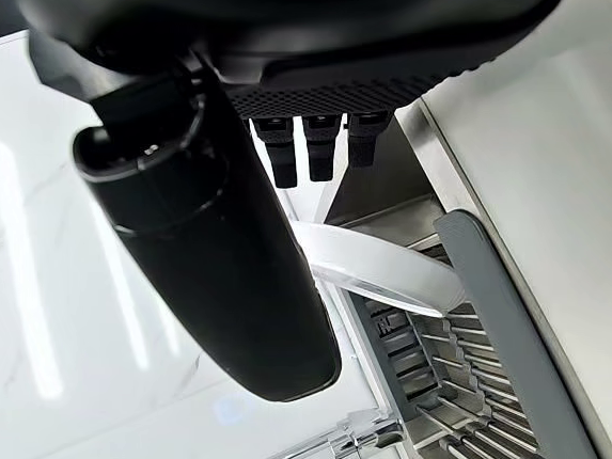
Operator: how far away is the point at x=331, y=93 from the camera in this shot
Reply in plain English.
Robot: Its depth is about 71 mm.
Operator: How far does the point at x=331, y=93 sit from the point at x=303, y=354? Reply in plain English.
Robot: Estimated: 63 mm.
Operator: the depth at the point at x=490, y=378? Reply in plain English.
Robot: Looks like 317 mm.
